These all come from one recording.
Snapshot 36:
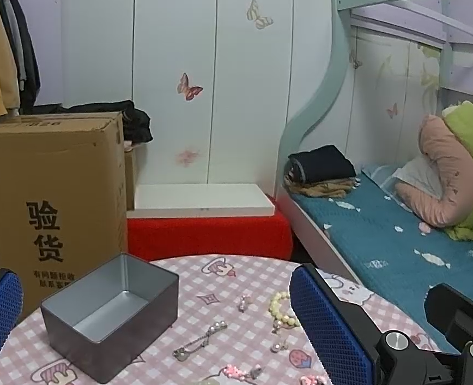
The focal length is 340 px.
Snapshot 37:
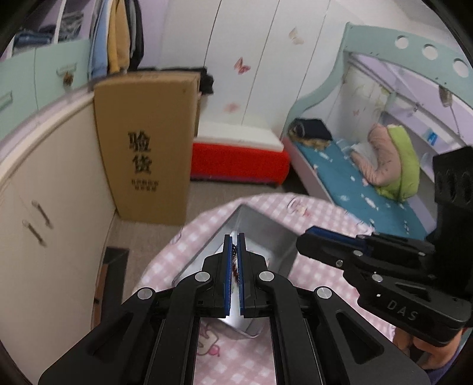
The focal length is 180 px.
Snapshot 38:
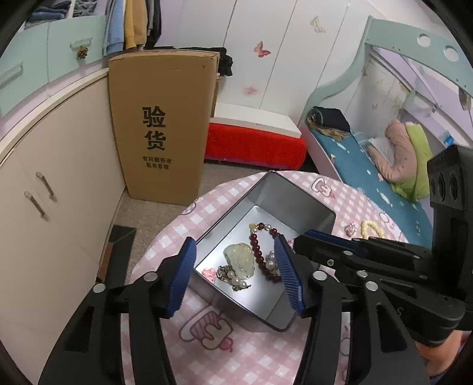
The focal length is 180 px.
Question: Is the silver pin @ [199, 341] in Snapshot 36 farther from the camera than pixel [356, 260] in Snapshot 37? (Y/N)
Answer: Y

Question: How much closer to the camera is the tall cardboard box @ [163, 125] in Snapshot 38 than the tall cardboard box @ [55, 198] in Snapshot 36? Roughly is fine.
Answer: 21 cm

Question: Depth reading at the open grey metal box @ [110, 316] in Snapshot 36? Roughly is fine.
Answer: Around 39 cm

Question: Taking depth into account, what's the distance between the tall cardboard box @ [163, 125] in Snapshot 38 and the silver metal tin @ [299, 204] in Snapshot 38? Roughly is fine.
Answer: Around 69 cm

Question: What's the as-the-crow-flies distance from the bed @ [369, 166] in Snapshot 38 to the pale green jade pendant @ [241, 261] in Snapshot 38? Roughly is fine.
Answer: Around 146 cm

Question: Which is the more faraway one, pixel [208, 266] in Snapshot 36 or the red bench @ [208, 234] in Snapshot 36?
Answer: The red bench @ [208, 234] in Snapshot 36

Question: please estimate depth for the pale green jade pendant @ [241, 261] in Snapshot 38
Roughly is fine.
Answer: Around 19 cm

